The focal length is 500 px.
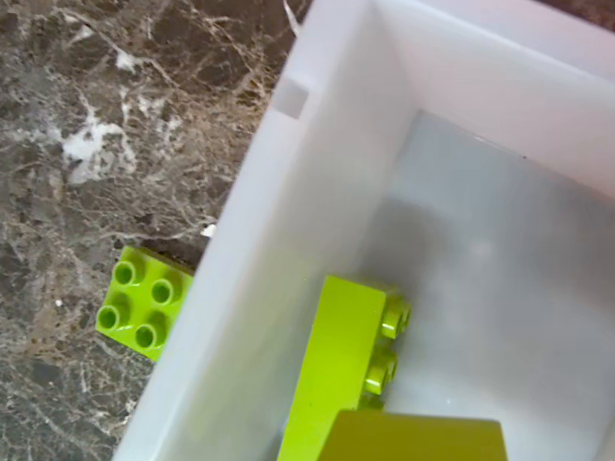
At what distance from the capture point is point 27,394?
0.23 metres

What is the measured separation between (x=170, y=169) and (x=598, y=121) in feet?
0.52

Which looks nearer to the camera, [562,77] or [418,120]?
[562,77]

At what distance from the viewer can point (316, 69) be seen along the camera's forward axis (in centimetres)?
10.5

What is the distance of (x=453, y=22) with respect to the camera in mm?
95

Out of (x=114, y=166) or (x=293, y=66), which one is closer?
(x=293, y=66)

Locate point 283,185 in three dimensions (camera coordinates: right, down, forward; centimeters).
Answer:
(-0.4, -0.8, 10.7)

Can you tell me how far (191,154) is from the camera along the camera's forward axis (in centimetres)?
20.6

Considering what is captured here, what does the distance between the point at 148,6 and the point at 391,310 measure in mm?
153

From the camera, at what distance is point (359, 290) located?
5.64 inches

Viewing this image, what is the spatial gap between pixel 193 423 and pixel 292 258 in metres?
0.04

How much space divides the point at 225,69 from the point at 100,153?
0.197 ft

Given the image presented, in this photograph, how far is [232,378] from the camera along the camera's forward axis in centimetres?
12.3

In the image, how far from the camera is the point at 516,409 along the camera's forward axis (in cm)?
15.4

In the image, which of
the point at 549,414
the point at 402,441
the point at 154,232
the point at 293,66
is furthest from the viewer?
the point at 154,232

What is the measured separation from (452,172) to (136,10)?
0.14 meters

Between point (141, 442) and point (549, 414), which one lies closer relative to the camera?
point (141, 442)

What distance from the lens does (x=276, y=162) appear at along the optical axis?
107 mm

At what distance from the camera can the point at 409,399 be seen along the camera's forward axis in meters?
0.17

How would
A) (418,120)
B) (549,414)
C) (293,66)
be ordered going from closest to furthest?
(293,66) < (549,414) < (418,120)

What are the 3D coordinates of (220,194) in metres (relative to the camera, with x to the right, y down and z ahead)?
(-0.030, -0.012, 0.200)

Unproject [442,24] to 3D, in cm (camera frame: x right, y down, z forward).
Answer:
(2.7, -3.8, 9.7)

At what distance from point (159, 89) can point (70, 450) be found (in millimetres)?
136
